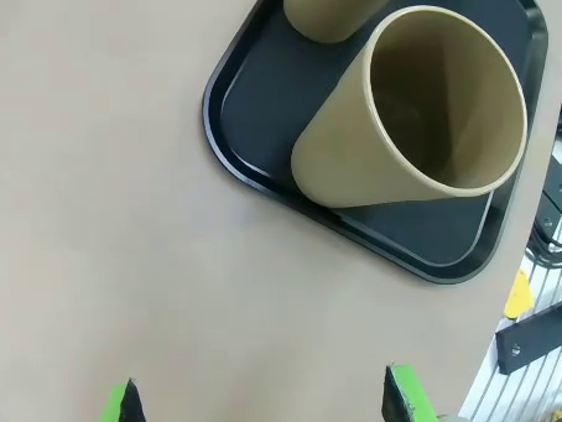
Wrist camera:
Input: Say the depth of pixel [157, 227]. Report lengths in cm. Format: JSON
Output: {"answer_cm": 29.9}
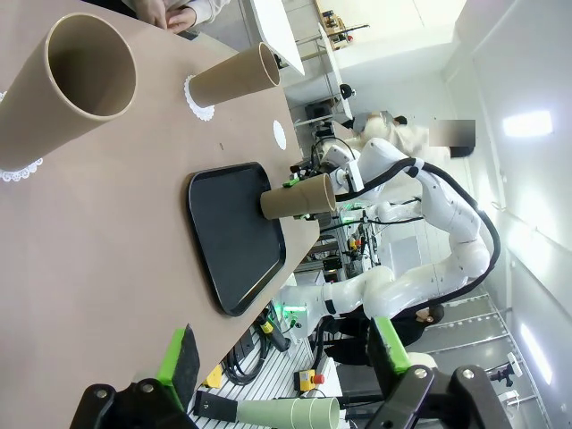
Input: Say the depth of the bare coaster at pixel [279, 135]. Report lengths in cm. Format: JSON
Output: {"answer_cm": 98.8}
